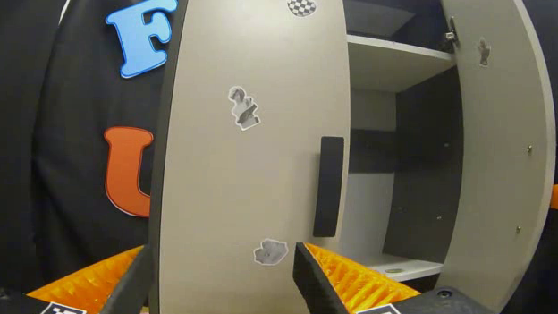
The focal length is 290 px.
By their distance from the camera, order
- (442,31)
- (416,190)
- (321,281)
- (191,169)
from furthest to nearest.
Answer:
(416,190) > (442,31) > (191,169) > (321,281)

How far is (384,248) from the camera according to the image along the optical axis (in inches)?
27.53

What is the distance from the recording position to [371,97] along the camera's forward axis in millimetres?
684

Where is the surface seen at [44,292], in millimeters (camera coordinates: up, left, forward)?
(-63, 83, 68)

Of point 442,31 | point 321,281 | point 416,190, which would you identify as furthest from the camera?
point 416,190

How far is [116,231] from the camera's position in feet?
2.373

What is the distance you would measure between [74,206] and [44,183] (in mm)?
125

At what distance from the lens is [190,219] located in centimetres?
35.3

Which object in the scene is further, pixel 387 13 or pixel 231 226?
pixel 387 13

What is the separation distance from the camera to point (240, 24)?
1.197 ft

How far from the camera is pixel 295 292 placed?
381mm

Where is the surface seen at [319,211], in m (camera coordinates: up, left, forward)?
(-0.076, -0.051, 0.344)

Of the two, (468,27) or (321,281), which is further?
(468,27)

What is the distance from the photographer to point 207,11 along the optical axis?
357 millimetres

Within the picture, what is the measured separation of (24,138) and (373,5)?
3.204 ft

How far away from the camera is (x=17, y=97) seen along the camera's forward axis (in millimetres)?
514

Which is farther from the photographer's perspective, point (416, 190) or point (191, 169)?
point (416, 190)

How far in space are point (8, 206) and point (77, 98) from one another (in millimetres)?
428

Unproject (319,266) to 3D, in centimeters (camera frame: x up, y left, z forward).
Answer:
(-5.9, -2.1, 12.8)

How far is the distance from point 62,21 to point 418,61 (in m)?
1.049

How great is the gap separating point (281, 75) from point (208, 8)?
16.1 cm

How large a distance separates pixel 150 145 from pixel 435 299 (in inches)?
31.70

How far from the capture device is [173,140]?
1.135ft
